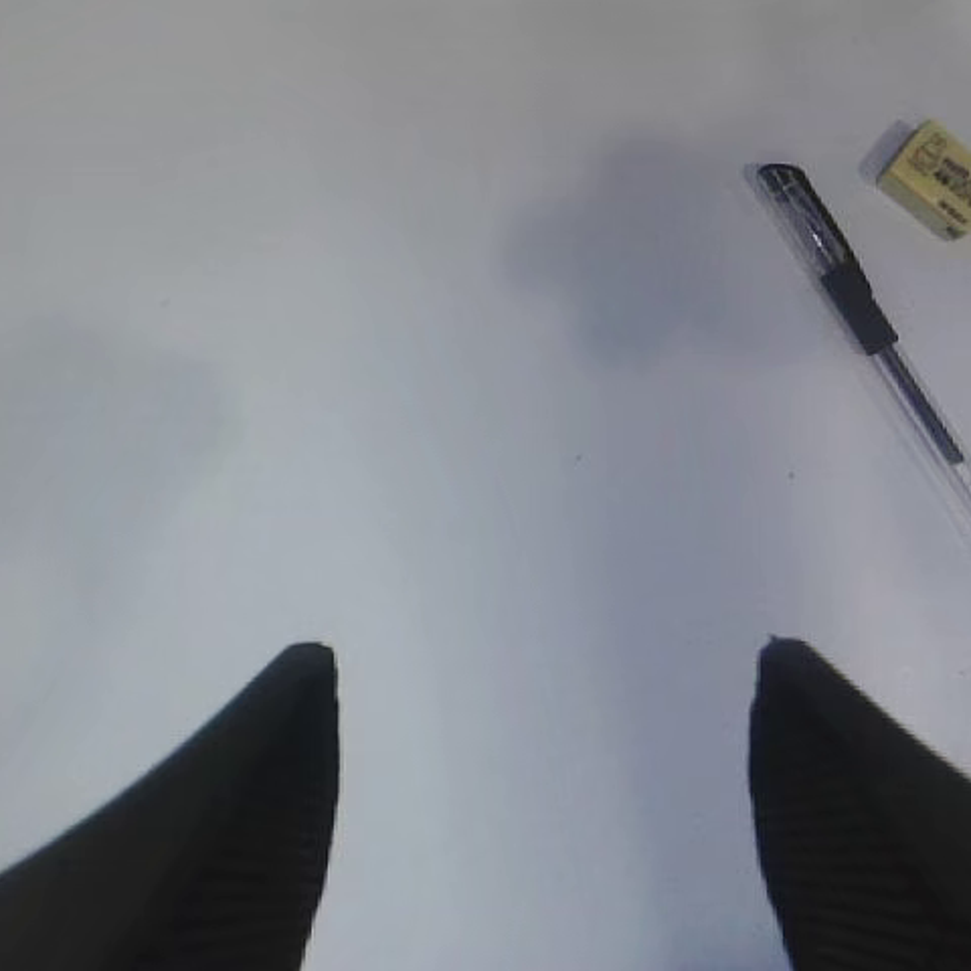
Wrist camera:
In the gripper's camera frame: up or down to point at the small yellow eraser at pixel (937, 177)? up
In the camera on the hand, the pen at pixel (806, 221) is how much up or down from the gripper center line, in millimeters? up: 28 mm
how far ahead of the gripper tips is the small yellow eraser at pixel (937, 177) along its axis
Answer in millimeters. 220 mm
